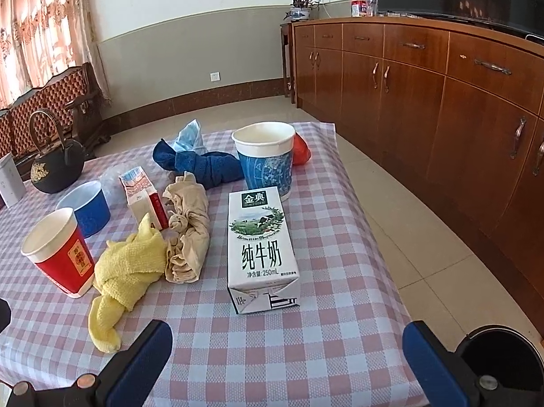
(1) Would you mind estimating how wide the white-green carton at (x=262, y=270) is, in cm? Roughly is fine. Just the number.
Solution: 5
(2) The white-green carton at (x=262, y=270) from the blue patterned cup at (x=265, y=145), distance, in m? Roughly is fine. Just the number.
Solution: 0.14
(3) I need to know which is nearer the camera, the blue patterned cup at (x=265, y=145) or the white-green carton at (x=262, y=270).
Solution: white-green carton
